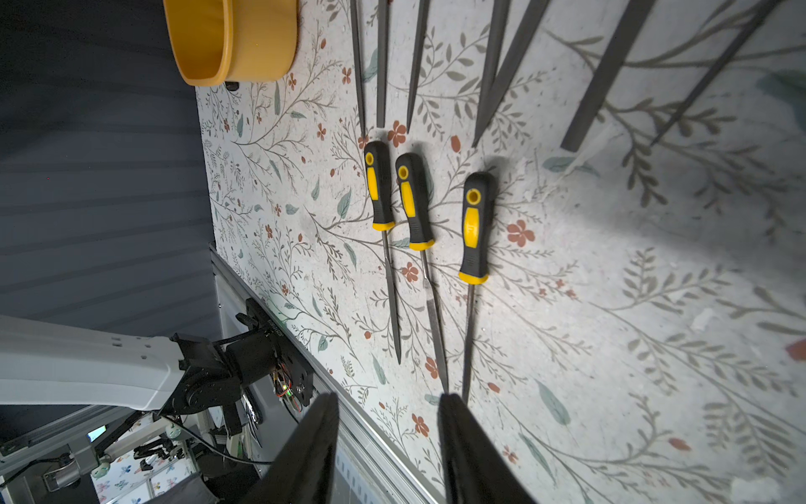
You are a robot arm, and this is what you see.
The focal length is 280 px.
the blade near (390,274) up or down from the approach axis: down
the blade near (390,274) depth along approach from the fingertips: 13 cm
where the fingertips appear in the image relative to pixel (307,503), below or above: above
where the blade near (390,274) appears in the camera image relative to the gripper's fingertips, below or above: above
